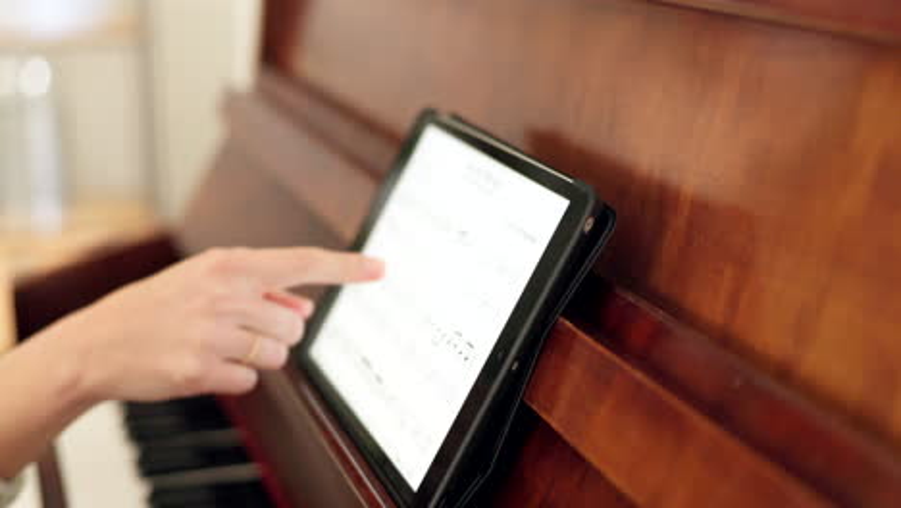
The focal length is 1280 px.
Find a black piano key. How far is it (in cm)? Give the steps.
Position in the image: (187, 458)
Opposite edges: (139, 462), (245, 455)
Apparent span = √((245 - 139)² + (462 - 455)²) = 106 px
Actual span ≈ 7.0 cm
Distance from the camera = focal length · actual span / apparent span = 1280 · 7.0 / 106 = 84.5 cm
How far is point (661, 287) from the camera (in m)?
0.620
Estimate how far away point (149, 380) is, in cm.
72.6
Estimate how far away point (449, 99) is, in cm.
79.5
